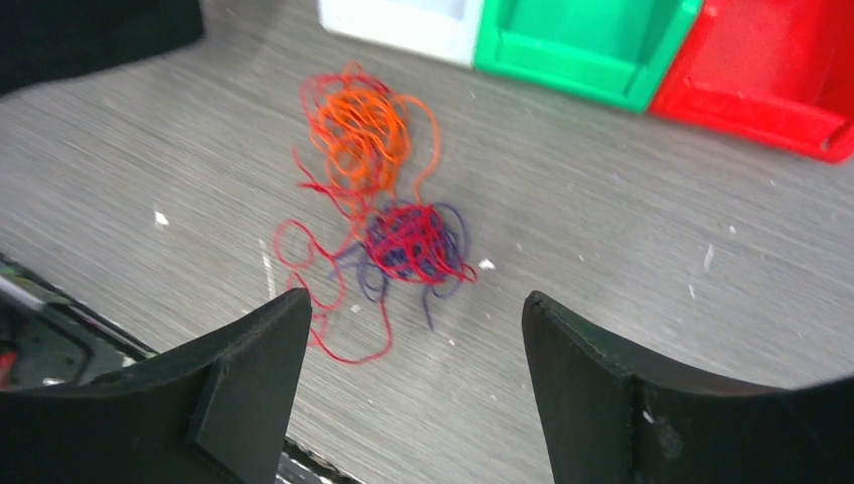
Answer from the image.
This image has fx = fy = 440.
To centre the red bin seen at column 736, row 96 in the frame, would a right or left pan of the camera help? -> right
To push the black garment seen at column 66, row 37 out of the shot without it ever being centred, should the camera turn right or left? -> right
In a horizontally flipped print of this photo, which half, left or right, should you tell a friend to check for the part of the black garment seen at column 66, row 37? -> right
